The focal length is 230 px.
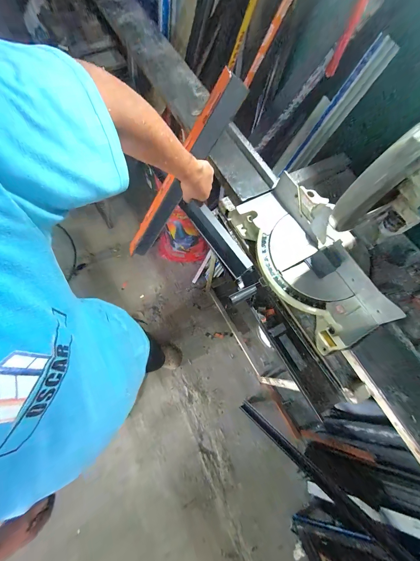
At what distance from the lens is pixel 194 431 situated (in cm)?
122.9

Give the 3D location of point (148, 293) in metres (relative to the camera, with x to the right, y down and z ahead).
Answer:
(-0.399, 0.087, 1.481)

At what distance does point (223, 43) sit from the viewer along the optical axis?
37.74 inches

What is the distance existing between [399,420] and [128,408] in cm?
58.3

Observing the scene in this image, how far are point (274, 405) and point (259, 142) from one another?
1.305m

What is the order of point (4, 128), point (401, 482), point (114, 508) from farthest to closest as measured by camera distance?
point (114, 508), point (401, 482), point (4, 128)

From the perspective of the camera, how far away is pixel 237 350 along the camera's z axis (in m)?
1.353

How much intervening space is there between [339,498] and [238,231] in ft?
4.199

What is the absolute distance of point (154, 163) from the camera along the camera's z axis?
0.409 metres

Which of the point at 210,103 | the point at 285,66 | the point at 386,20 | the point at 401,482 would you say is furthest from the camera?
the point at 401,482

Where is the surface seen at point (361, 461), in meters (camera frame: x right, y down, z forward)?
(0.675, 0.807, 1.018)

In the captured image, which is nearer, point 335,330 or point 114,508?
point 335,330

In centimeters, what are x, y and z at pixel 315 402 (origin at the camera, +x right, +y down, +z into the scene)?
(27.3, 31.4, 58.9)

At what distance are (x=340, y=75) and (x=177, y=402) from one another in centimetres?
150.4

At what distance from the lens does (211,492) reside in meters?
1.161

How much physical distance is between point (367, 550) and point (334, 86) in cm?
172.4

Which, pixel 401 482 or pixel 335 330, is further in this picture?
pixel 401 482

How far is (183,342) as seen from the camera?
4.522 feet

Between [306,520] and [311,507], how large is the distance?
67mm

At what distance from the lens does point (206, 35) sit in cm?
89.6

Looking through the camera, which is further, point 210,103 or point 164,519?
point 164,519

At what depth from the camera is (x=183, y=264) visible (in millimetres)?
1500

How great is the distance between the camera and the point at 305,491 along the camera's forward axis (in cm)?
114.6
